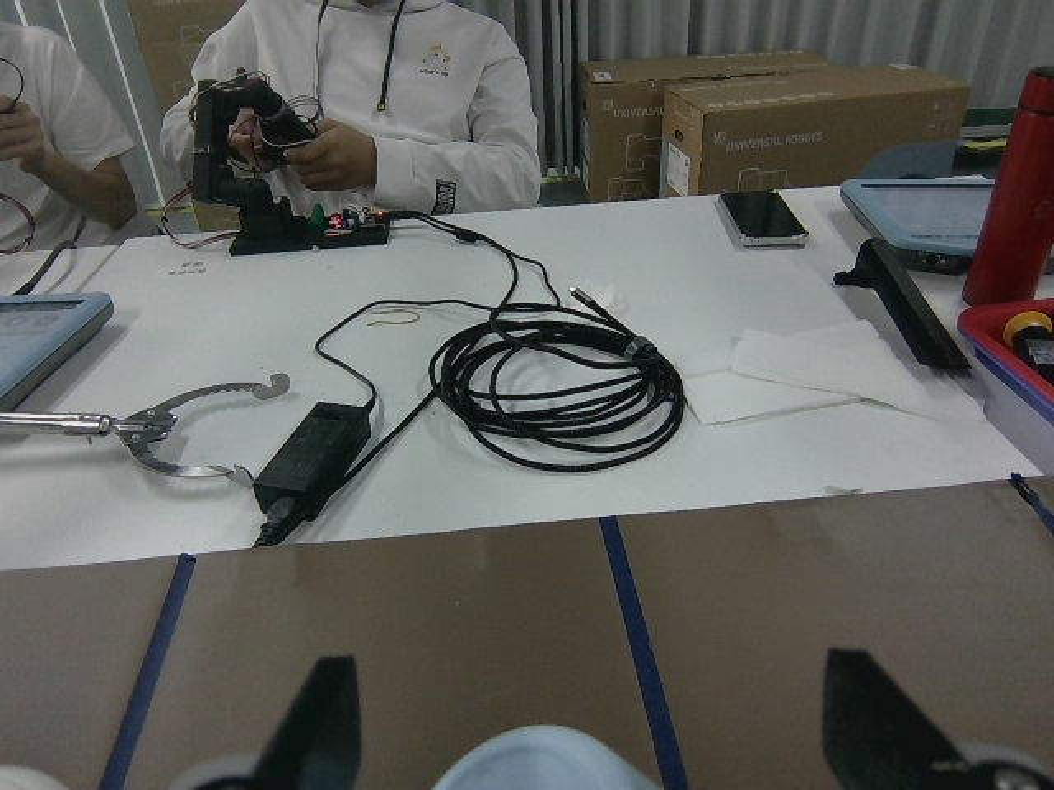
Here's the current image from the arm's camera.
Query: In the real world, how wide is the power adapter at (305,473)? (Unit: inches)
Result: Around 2.2 inches
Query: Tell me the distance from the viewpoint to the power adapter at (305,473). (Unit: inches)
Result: Around 22.0 inches
